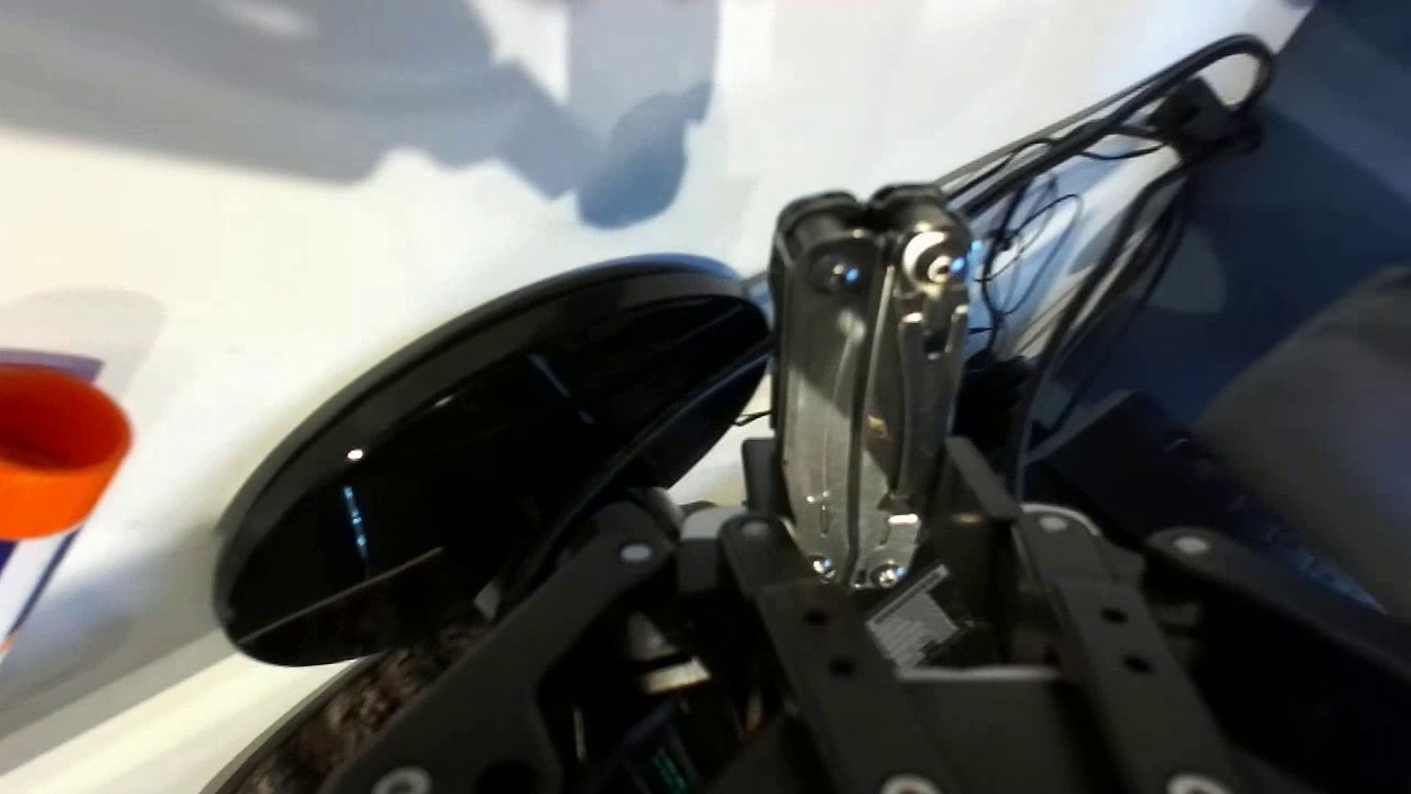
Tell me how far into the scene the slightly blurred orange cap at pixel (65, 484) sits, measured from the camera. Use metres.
Approx. 0.14 m
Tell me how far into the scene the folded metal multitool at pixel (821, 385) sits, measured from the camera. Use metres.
Approx. 0.15 m
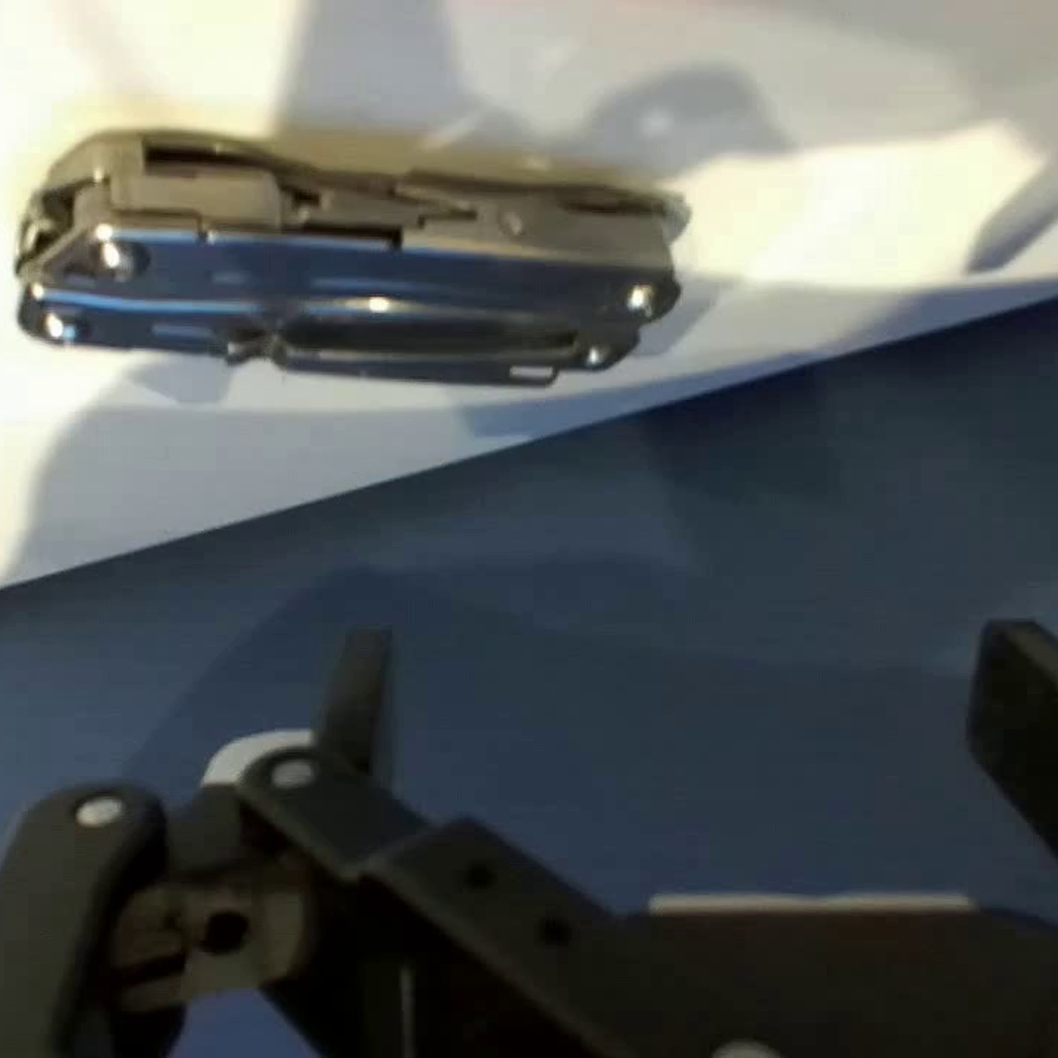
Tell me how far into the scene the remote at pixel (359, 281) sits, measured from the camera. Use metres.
Approx. 0.16 m
